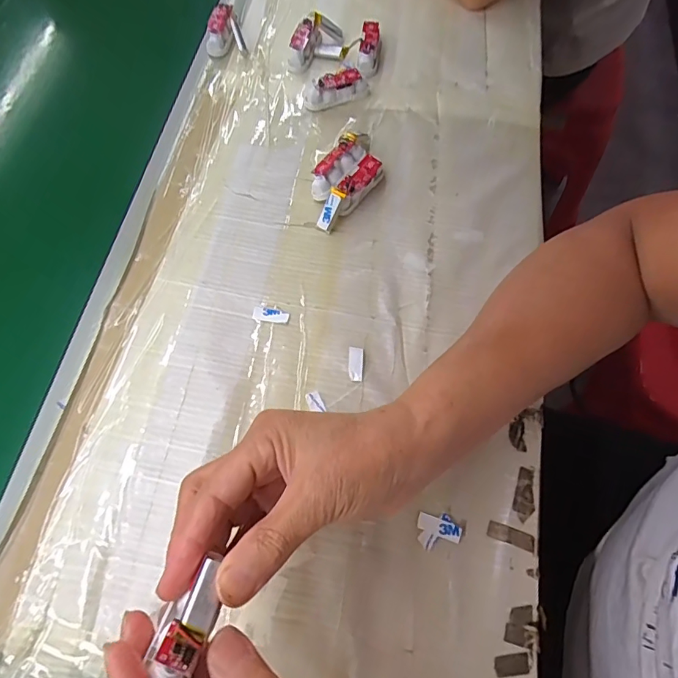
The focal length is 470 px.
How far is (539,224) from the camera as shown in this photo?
0.397 meters

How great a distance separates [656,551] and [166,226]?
0.449m

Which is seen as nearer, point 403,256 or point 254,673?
point 254,673

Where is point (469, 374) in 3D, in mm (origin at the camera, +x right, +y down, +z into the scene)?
(72, 20, 265)

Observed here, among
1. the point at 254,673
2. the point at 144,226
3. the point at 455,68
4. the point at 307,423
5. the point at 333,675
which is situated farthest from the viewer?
the point at 455,68

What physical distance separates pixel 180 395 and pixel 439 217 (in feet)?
0.810

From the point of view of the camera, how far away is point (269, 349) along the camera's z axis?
0.349 meters

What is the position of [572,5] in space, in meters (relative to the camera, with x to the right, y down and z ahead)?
(0.317, -0.454, 0.646)

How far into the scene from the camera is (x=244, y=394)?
335 mm

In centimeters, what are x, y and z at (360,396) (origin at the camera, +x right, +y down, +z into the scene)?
(1.5, 4.1, 33.4)

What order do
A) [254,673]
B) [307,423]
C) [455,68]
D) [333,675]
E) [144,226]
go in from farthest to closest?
[455,68]
[144,226]
[333,675]
[307,423]
[254,673]

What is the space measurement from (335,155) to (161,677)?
361 mm

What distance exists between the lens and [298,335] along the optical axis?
1.162 feet

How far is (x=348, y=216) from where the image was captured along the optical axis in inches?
15.61

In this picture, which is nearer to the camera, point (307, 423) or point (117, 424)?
point (307, 423)

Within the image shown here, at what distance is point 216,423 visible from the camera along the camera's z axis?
324 mm

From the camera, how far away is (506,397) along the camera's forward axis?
0.274 meters

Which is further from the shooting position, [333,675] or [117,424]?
[117,424]

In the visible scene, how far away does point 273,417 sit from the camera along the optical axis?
24.6cm

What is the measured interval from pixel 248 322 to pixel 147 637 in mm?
211

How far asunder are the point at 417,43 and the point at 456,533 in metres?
0.450

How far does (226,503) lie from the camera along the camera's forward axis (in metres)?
0.225

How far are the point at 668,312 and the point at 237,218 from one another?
1.052ft
